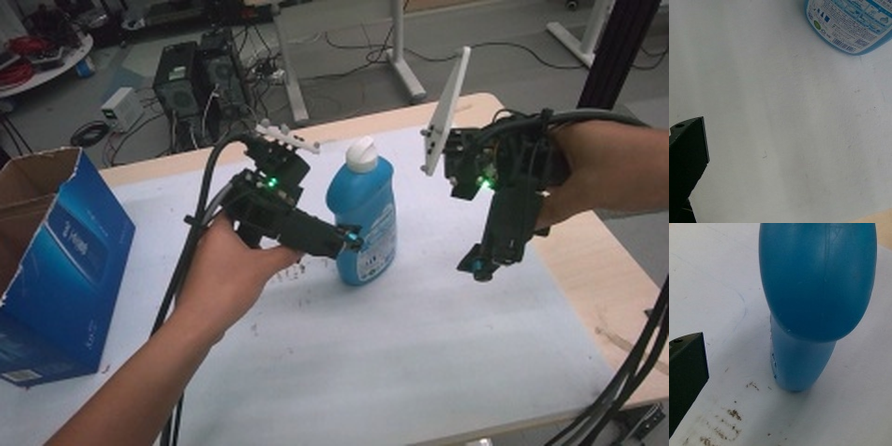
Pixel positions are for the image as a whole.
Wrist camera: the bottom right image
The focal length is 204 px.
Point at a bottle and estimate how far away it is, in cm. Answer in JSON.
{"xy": [816, 297], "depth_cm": 8.0}
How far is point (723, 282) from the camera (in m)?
0.27
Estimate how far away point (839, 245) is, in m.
0.08
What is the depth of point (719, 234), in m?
0.31
